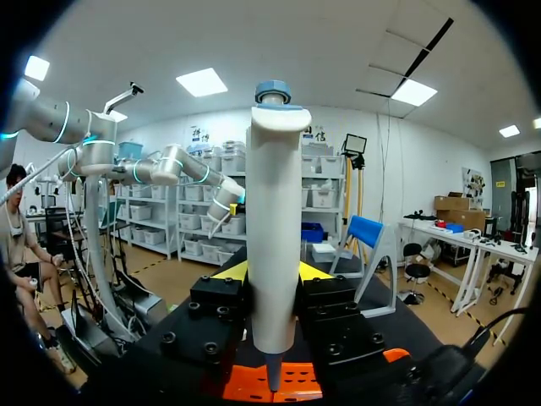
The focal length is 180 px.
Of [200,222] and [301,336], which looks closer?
[301,336]

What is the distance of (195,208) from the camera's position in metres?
2.871

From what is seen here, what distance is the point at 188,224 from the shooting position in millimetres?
2365

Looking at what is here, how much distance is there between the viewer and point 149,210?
282.4 centimetres

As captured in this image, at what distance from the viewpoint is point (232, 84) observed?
211.9 centimetres

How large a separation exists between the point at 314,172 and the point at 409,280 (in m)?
1.738

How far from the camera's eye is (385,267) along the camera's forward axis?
2319 millimetres

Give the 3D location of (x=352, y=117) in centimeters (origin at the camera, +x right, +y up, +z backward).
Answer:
(133.4, 134.7, -260.5)

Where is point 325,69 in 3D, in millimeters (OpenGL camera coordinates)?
(630, 1556, -1703)

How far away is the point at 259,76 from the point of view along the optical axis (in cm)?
196.4

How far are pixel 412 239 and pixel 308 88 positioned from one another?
9.820 ft

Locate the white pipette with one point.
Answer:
(272,212)

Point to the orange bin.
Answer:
[296,381]

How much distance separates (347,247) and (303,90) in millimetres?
2234

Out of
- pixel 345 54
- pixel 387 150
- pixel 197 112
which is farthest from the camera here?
pixel 197 112

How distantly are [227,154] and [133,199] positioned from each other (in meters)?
2.068

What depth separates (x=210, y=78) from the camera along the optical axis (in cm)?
188.3

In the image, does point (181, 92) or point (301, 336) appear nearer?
point (301, 336)

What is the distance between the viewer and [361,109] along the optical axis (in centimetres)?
256.1
